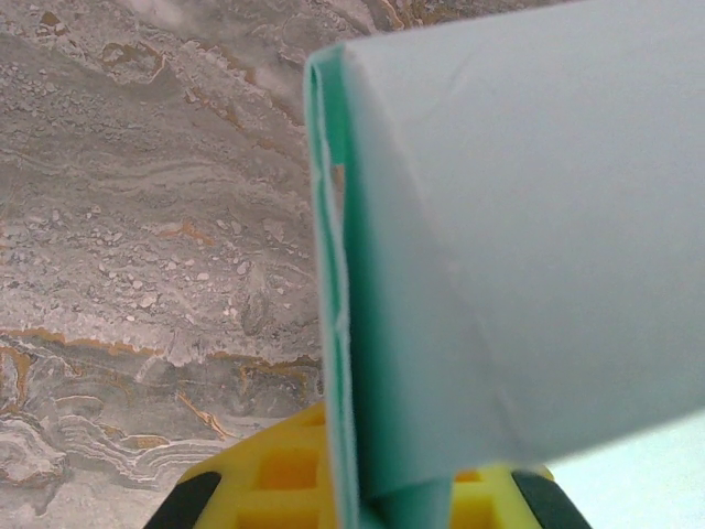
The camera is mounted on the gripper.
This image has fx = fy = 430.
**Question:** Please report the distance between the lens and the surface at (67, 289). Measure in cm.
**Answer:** 16.2 cm

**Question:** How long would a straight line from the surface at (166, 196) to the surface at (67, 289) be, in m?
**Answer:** 0.051 m

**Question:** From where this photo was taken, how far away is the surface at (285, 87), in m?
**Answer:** 0.183 m

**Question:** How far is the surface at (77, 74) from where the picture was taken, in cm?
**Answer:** 16.2 cm

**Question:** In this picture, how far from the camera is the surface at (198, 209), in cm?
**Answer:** 17.5 cm

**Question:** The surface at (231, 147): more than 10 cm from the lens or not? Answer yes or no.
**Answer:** yes

